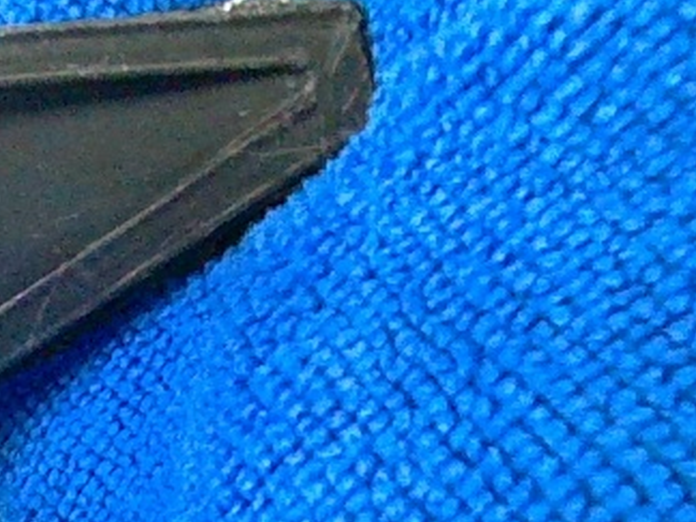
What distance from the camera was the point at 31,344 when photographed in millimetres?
70

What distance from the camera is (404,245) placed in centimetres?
6.3

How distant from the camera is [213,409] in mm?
66

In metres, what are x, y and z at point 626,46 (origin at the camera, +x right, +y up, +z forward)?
(0.018, 0.014, 0.062)

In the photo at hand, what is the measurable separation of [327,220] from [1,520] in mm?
47

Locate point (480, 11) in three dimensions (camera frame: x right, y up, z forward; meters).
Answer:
(0.009, 0.018, 0.066)

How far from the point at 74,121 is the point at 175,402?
0.024m

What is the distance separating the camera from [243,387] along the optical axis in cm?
6.4

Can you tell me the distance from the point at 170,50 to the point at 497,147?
0.026 meters

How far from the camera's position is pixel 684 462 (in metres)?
0.055

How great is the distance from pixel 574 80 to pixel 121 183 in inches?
1.37

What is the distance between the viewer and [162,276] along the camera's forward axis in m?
0.072

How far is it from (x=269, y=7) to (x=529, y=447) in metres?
0.039

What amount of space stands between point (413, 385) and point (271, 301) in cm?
1.3

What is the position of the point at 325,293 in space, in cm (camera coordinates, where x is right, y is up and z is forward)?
(-0.2, -0.2, 6.4)

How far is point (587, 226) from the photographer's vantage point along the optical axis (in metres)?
0.061

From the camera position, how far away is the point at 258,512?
6.1 centimetres

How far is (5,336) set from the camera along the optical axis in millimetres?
70
